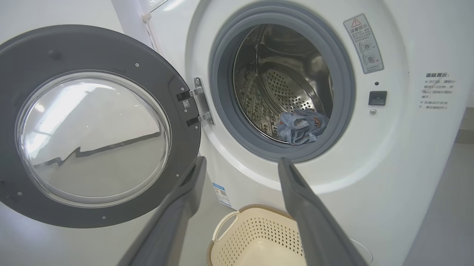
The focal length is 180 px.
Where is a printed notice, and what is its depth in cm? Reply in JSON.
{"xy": [357, 27], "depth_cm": 23.2}
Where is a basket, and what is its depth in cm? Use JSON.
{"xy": [259, 242], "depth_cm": 55.2}
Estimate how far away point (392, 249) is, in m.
0.33
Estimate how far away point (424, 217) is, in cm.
27.2
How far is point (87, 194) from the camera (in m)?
0.39
